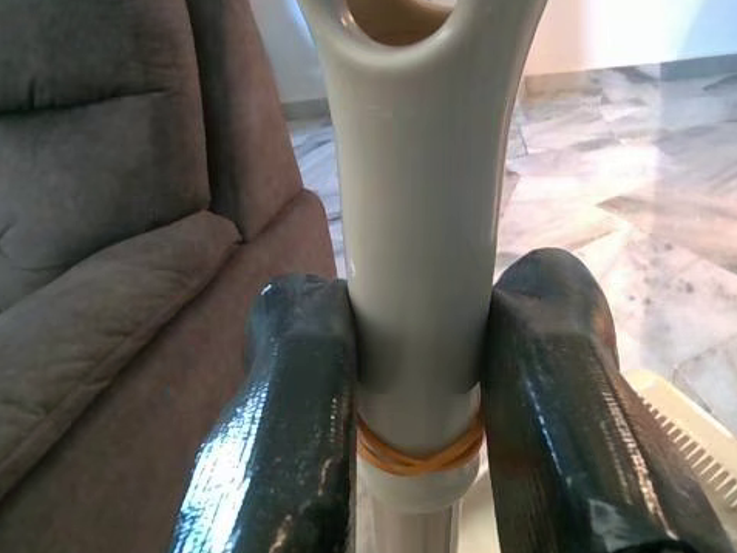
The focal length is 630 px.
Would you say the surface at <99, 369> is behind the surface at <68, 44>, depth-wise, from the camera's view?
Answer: no
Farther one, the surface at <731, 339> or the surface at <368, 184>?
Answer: surface at <731, 339>
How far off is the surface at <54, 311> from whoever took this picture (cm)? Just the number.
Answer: 74
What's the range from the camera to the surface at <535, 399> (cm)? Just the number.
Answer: 7
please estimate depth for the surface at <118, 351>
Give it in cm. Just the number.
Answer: 73
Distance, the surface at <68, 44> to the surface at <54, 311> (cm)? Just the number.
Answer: 36
